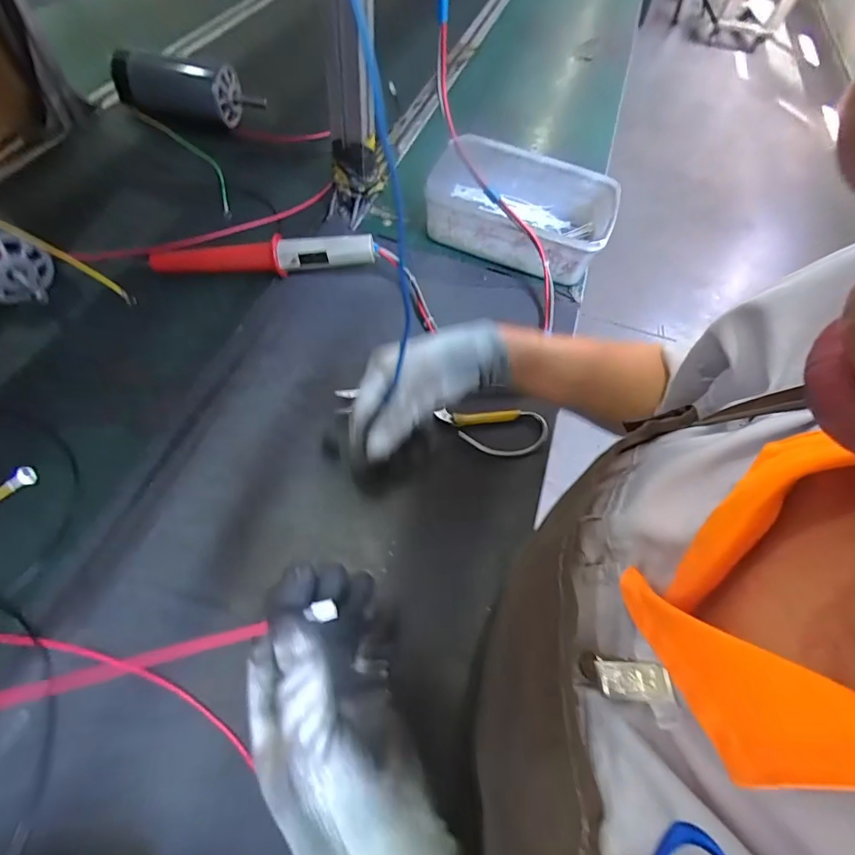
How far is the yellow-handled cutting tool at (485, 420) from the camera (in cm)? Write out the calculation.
Edges: (436, 419), (546, 420)
True size parallel to the image plane: about 10.6 cm
Size in pixels = sqrt((546 - 436)^2 + (420 - 419)^2) = 110 px
Focal length: about 460 px
Distance from the camera = focal length * true size / size in pixels = 460 * 10.6 / 110 = 44.3 cm
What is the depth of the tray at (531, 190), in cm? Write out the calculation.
Edges: (426, 178), (608, 238)
True size parallel to the image plane: about 23.8 cm
Size in pixels = sqrt((608 - 426)^2 + (238 - 178)^2) = 192 px
Distance from the camera = focal length * true size / size in pixels = 460 * 23.8 / 192 = 57.0 cm
